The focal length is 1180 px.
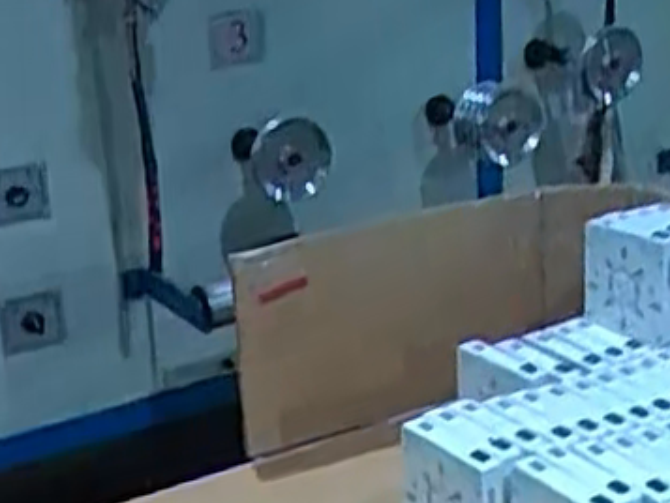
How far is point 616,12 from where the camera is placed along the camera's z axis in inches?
68.36

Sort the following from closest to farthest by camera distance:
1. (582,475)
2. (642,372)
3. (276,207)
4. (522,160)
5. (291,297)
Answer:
(582,475) < (642,372) < (291,297) < (276,207) < (522,160)

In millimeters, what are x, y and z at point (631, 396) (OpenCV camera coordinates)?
(210, 103, 846)

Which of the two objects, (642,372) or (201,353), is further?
(201,353)

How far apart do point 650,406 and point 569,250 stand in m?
0.265

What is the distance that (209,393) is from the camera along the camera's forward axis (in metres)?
1.676

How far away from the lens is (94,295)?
1.556 meters

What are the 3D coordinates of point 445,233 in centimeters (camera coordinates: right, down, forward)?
(9.2, -1.5, 98.3)

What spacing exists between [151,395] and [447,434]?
932 millimetres

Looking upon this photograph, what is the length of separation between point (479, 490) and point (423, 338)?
297 millimetres

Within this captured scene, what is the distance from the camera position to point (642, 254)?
932 mm

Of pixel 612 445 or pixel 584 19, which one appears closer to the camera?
pixel 612 445

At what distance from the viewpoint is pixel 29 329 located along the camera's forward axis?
1583mm

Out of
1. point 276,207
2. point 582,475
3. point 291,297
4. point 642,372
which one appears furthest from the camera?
point 276,207

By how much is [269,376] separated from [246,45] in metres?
0.654

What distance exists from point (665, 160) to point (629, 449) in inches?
49.12

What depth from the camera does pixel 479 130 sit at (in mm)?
1633

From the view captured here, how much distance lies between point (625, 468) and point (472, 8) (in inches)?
53.90

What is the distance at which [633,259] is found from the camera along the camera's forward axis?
935 mm

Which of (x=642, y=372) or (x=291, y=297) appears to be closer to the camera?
(x=642, y=372)

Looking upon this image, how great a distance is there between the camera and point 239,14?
5.004ft

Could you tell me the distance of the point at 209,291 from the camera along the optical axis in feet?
4.972

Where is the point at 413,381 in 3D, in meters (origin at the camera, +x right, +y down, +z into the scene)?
(0.074, 0.122, 1.110)
